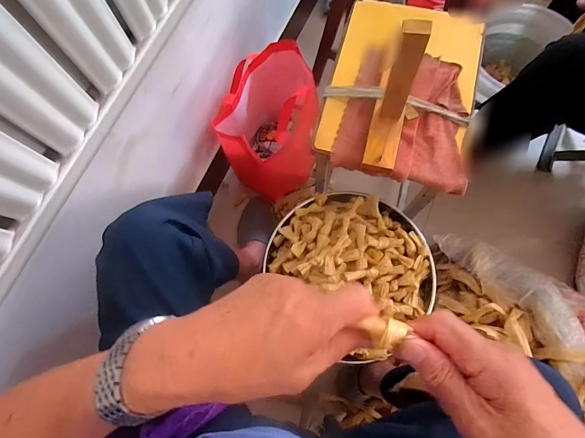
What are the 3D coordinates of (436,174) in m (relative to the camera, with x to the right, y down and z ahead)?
(0.214, -0.066, 0.478)

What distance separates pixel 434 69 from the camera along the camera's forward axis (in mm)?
533

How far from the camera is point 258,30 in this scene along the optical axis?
2.869 feet

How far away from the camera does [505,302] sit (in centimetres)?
65.8

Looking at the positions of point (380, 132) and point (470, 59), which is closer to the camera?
point (380, 132)

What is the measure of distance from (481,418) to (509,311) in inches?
22.17

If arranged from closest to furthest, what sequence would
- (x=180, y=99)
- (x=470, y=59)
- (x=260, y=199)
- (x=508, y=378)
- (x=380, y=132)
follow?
(x=508, y=378), (x=380, y=132), (x=470, y=59), (x=180, y=99), (x=260, y=199)

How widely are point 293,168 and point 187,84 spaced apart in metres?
0.301

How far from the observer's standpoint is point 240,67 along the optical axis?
0.775 m

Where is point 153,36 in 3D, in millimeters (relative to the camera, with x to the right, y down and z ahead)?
(-207, -272, 478)

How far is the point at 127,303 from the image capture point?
41.5cm

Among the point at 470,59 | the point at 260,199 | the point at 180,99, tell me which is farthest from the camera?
the point at 260,199

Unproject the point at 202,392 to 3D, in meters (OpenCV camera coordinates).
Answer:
(-0.052, 0.100, 0.186)

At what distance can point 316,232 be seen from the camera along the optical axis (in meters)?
0.548

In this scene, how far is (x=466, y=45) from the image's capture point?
0.535 meters

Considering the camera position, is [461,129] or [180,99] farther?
[180,99]

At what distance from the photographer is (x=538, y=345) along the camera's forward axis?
60.7 centimetres

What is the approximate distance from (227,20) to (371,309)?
0.726 meters

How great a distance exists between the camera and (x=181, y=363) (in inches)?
7.33

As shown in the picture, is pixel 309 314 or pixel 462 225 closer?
pixel 309 314

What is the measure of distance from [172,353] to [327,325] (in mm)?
94

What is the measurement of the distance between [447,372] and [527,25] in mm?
985

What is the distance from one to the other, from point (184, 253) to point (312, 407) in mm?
510
